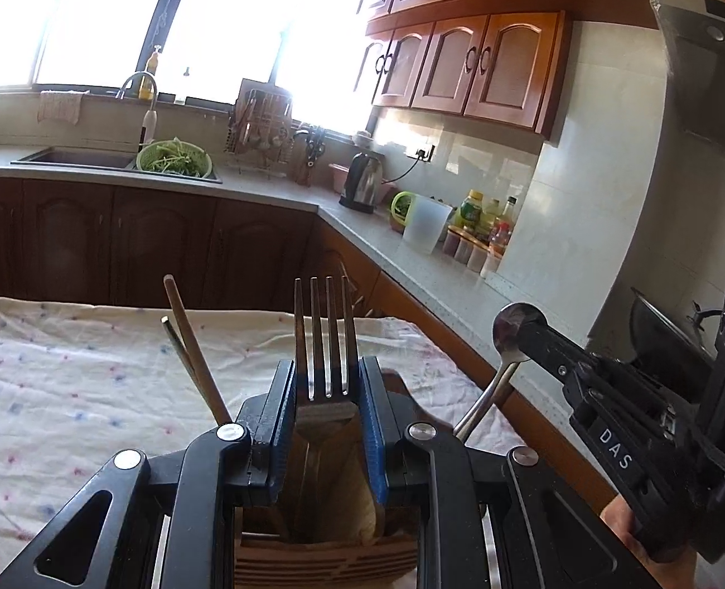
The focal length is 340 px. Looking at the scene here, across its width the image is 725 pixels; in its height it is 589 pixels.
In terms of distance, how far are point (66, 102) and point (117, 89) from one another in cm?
28.6

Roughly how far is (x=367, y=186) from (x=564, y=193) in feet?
2.542

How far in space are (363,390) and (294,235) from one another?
45.89 inches

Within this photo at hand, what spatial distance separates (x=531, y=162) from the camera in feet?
3.498

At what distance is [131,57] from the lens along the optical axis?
3.597 ft

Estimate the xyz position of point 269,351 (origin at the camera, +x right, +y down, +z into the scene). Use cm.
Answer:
(-12.4, 7.7, 44.6)

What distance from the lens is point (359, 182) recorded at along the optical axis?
4.266 feet

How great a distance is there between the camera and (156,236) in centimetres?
97.3

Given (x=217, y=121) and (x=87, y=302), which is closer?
(x=87, y=302)

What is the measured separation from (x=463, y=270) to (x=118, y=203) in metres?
1.104

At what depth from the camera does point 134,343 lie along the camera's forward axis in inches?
13.87

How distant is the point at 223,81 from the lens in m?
1.389

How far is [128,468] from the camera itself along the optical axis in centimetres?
5.6

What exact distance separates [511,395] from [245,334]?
450 millimetres

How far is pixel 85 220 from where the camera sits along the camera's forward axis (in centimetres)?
81.6

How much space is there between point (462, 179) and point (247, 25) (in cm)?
133.6

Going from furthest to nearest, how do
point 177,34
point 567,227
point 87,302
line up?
point 177,34
point 87,302
point 567,227

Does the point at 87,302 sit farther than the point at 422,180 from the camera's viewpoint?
No

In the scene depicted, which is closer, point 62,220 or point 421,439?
point 421,439

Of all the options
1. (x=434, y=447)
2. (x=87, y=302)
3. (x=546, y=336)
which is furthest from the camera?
(x=87, y=302)

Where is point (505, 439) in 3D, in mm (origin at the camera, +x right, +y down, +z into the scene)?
(209, 207, 434)

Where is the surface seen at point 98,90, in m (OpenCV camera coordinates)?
(-1.239, -0.986, 1.068)

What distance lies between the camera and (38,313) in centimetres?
29.5
